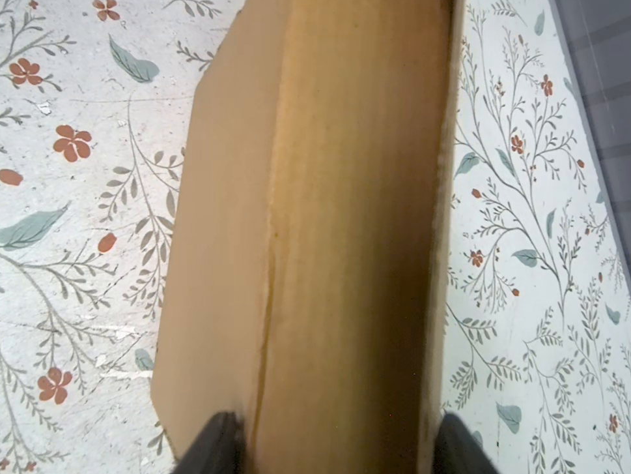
In the end effector's frame, what displacement reaches the open box at pixel (357, 145), in cm? Answer: right 0.7 cm, up 4.7 cm, forward 4.0 cm
